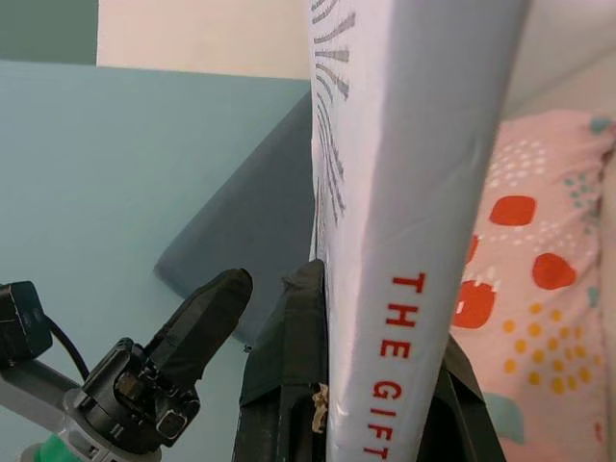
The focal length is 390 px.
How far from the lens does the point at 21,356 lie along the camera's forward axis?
0.652 ft

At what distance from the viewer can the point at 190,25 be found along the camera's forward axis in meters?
0.892

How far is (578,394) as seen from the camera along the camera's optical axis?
1.341 ft

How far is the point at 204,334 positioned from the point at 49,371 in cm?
8.5

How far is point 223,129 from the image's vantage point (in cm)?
86.4

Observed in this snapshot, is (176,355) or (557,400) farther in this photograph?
(557,400)

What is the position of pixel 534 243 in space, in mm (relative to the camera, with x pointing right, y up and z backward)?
(305, -25, -518)

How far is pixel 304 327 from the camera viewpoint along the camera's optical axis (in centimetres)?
7.2

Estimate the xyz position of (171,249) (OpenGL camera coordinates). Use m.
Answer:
(-0.231, -0.044, -0.673)

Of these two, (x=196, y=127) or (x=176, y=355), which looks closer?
(x=176, y=355)

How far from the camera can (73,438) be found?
0.194m

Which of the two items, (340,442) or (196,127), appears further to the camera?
(196,127)

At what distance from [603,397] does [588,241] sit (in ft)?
0.698

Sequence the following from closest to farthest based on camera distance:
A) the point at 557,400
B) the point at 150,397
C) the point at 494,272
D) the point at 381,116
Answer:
the point at 381,116
the point at 150,397
the point at 557,400
the point at 494,272

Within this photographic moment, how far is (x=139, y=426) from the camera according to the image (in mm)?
198

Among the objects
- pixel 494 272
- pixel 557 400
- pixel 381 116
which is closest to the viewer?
pixel 381 116

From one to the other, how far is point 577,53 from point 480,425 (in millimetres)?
1085

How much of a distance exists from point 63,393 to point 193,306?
8.1 cm

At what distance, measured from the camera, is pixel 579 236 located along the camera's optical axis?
20.68 inches

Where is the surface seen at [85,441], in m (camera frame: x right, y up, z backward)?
(-0.110, -0.109, -0.195)

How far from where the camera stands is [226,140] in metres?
0.862

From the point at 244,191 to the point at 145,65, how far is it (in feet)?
1.230
